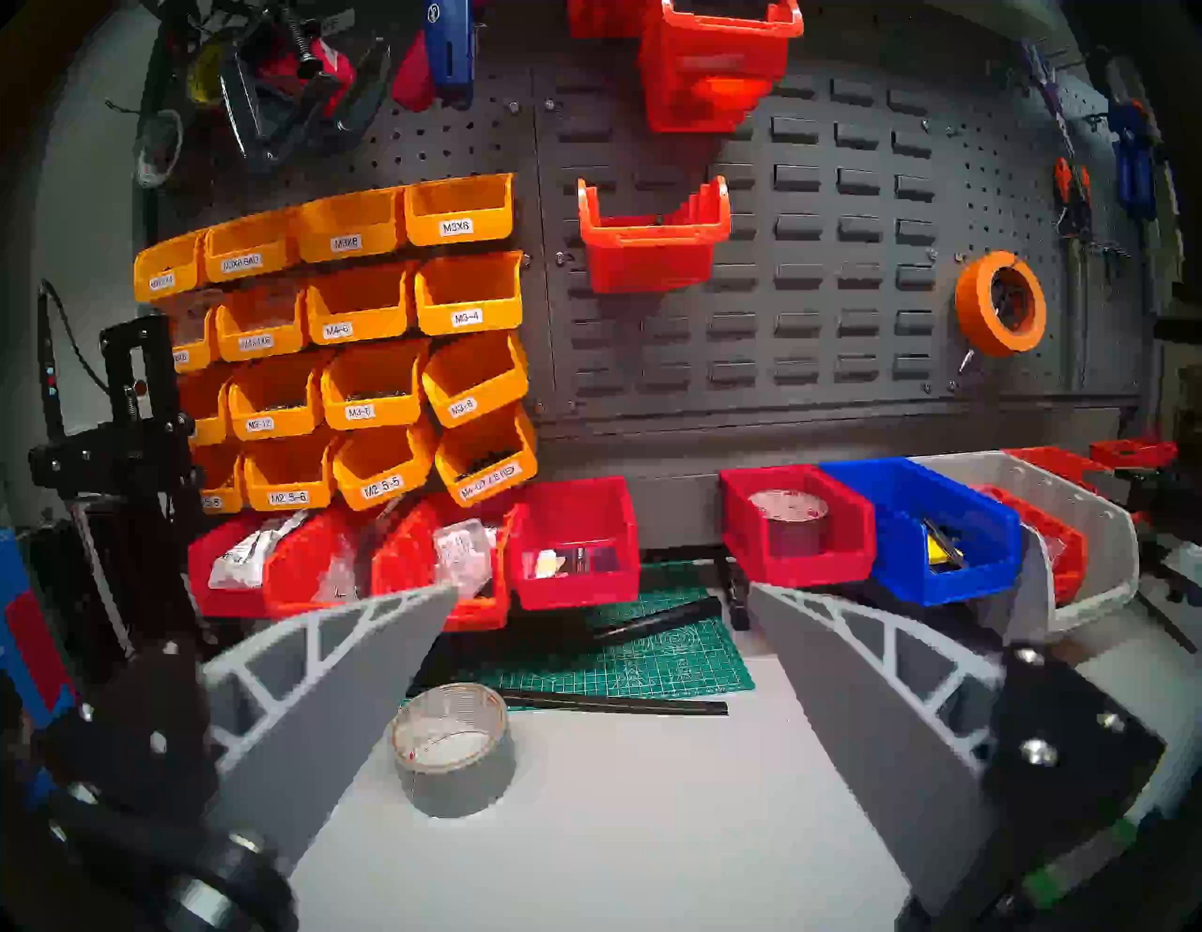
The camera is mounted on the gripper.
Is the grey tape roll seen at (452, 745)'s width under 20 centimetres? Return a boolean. true
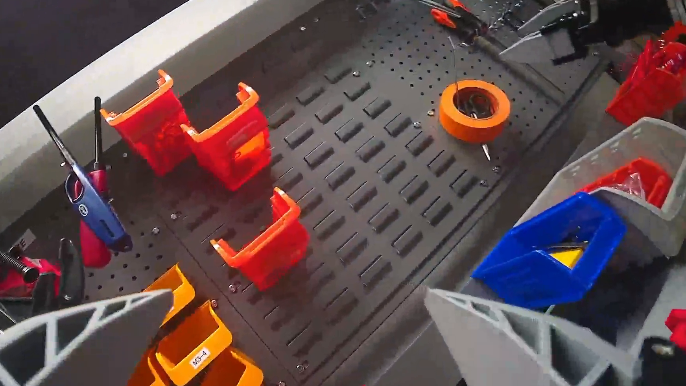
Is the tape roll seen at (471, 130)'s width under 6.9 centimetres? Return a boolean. false
